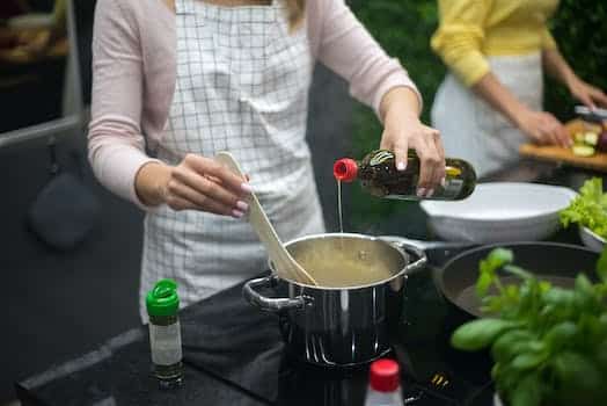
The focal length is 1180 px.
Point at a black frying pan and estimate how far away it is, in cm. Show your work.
Pixel: (525, 258)
Edge pixels: (437, 282), (597, 254)
Span in the image = sqrt((597 - 437)^2 + (282 - 254)^2) = 162 px
Actual span: about 26.0 cm
Depth = focal length * actual span / span in the image = 1180 * 26.0 / 162 = 189.4 cm
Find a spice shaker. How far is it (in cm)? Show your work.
Pixel: (165, 333)
Edge pixels: (161, 280), (169, 388)
Span in the image = sqrt((169 - 161)^2 + (388 - 280)^2) = 108 px
Actual span: about 15.4 cm
Depth = focal length * actual span / span in the image = 1180 * 15.4 / 108 = 168.3 cm
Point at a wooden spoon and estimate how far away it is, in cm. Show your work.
Pixel: (269, 232)
Edge pixels: (220, 152), (299, 282)
Span in the image = sqrt((299 - 220)^2 + (282 - 152)^2) = 152 px
Actual span: about 21.8 cm
Depth = focal length * actual span / span in the image = 1180 * 21.8 / 152 = 169.2 cm
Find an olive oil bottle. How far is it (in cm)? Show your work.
Pixel: (407, 179)
Edge pixels: (334, 169), (475, 183)
Span in the image = sqrt((475 - 334)^2 + (183 - 169)^2) = 142 px
Actual span: about 22.8 cm
Depth = focal length * actual span / span in the image = 1180 * 22.8 / 142 = 189.5 cm
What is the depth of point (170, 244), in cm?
220.4
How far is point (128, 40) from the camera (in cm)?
203.2
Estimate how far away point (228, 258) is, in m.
2.198
